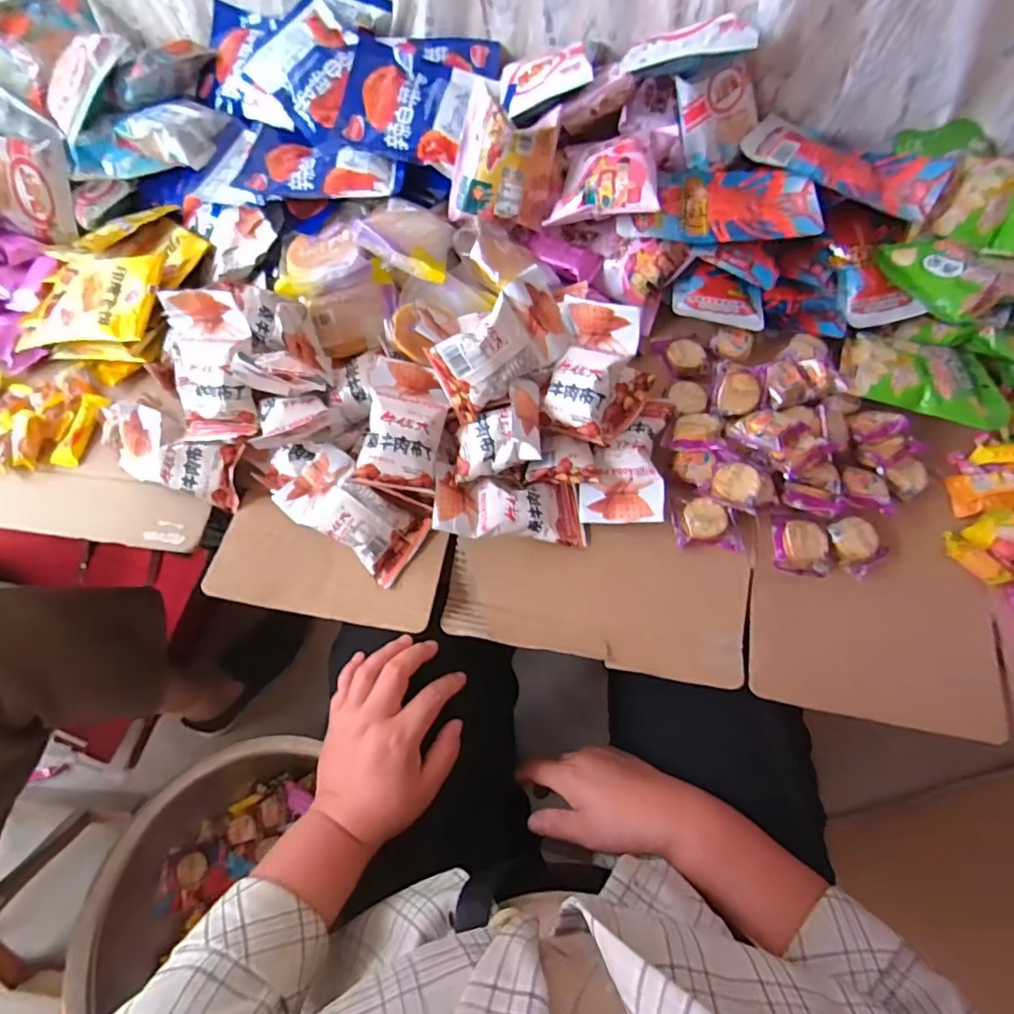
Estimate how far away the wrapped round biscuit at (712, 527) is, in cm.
50.4
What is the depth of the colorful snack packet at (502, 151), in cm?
55.5
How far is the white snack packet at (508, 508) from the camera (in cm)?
50.2
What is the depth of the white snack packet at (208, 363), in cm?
51.6
